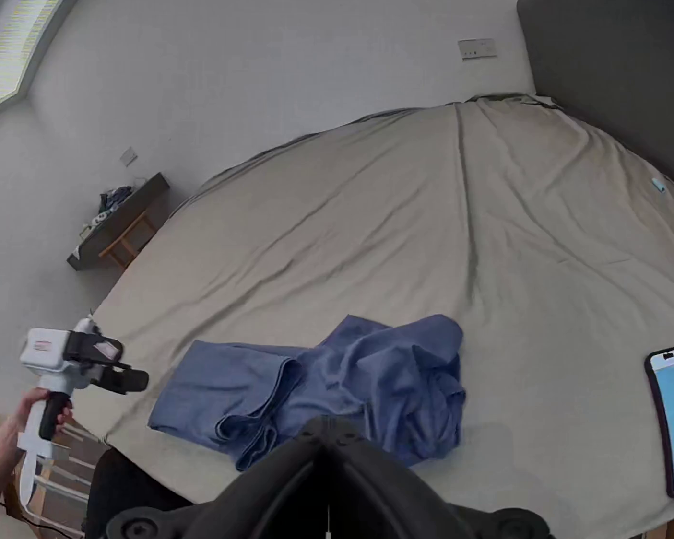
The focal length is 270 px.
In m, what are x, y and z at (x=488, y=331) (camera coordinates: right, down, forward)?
(0.170, 0.064, 0.272)

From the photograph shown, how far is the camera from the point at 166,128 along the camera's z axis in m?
1.388

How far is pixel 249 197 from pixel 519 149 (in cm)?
85.5

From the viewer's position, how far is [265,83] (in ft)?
3.911

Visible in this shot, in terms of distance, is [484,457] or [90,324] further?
[90,324]

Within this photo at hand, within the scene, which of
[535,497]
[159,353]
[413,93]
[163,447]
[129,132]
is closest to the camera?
[535,497]

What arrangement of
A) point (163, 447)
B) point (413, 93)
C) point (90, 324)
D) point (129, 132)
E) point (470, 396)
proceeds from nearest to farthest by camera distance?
1. point (470, 396)
2. point (163, 447)
3. point (90, 324)
4. point (413, 93)
5. point (129, 132)

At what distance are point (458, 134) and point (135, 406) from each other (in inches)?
41.68

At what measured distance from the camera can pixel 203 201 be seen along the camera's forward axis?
48.80 inches

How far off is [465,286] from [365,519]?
31.8 cm

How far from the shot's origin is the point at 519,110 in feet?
2.677

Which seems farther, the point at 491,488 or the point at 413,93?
the point at 413,93

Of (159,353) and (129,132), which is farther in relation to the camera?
(129,132)

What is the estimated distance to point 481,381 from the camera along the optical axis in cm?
23.4

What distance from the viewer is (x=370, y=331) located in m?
0.318

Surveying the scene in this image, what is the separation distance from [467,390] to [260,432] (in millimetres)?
218

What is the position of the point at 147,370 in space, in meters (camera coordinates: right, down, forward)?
(-0.376, 0.189, 0.429)

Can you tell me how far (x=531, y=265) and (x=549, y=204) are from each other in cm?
17.7

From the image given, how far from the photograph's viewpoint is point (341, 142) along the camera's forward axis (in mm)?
1045

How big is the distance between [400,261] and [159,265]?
33.37 inches

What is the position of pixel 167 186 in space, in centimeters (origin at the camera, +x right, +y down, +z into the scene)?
(-120.2, -63.6, 167.4)

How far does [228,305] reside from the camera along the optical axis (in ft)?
1.569

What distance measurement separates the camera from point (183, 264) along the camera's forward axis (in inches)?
29.07
